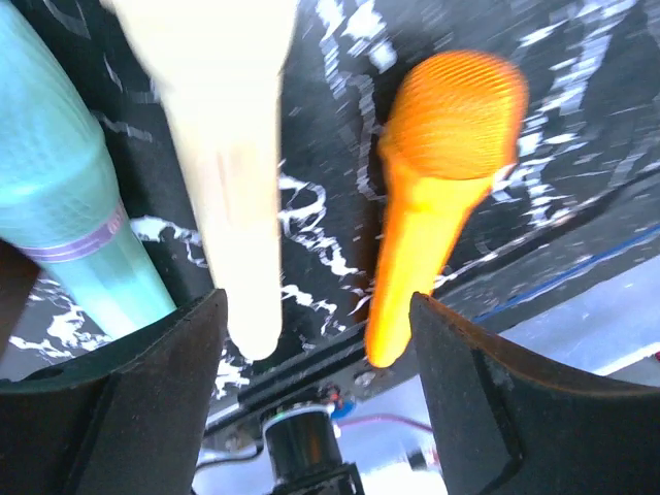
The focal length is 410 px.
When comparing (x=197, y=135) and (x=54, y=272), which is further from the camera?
(x=54, y=272)

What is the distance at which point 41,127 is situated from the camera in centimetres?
10.5

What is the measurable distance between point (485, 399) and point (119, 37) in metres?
0.142

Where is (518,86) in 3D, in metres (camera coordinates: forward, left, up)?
(0.183, -0.089, 0.075)

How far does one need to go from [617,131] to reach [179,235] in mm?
245

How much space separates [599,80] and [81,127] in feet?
0.735

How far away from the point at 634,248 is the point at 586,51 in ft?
0.806

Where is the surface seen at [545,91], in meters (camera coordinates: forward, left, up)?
(0.189, -0.105, 0.076)

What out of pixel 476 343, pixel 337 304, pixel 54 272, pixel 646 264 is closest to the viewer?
pixel 476 343

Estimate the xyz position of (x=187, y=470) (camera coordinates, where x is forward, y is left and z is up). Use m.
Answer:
(0.108, 0.037, -0.059)

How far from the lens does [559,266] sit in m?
0.337

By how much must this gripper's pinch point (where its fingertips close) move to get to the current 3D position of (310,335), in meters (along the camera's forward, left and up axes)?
(0.151, 0.007, -0.045)

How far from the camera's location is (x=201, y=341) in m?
0.118

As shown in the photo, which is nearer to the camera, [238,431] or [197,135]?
[197,135]

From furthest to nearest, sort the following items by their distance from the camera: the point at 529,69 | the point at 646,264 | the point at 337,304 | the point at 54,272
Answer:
the point at 646,264 → the point at 337,304 → the point at 529,69 → the point at 54,272

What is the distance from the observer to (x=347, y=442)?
0.538 m

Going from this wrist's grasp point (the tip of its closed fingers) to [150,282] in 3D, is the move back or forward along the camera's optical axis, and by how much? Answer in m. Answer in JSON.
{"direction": "forward", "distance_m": 0.025}

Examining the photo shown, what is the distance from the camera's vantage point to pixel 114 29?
0.122 meters

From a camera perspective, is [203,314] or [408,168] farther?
[408,168]

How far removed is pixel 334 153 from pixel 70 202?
10.6 cm

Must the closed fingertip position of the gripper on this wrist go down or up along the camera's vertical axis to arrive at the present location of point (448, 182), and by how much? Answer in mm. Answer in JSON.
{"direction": "up", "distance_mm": 43}

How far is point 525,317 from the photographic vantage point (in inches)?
15.51

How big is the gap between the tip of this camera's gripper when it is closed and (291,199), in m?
0.064

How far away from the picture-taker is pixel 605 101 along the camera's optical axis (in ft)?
0.677

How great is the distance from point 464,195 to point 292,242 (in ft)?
0.316

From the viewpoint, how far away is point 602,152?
237mm

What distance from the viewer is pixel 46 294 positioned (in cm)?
19.4
